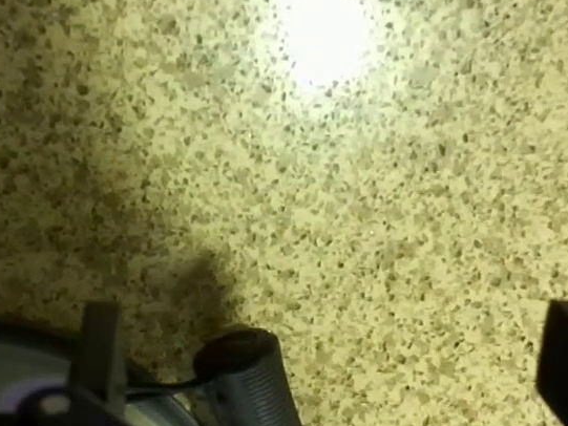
The spot at pixel x=124, y=22 appears at a camera distance of 29.5 cm.
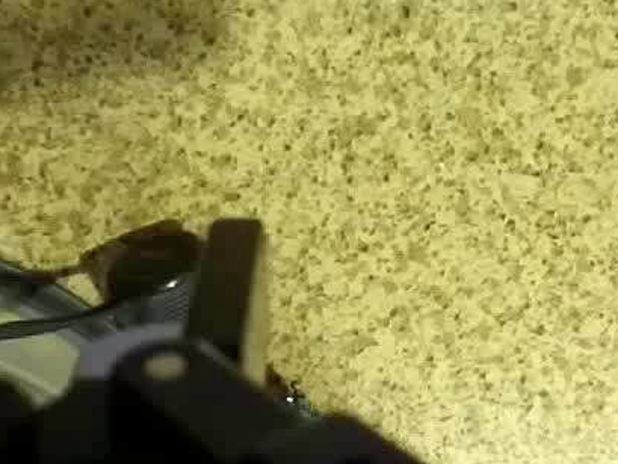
The spot at pixel x=168, y=111 appears at a camera distance of 37.4 cm.
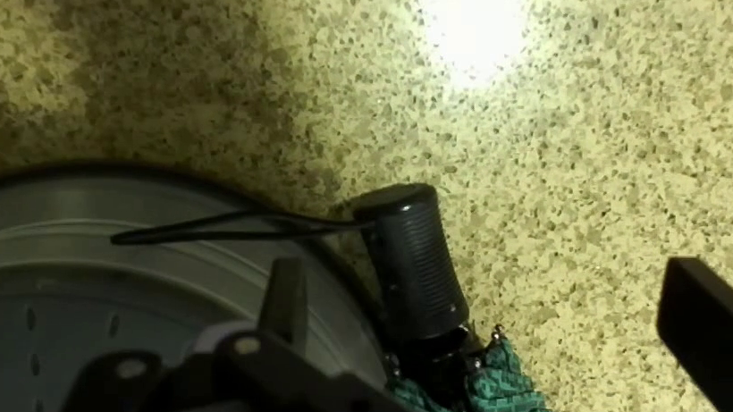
The spot at pixel x=636, y=38 appears at a camera distance of 29.1 cm.
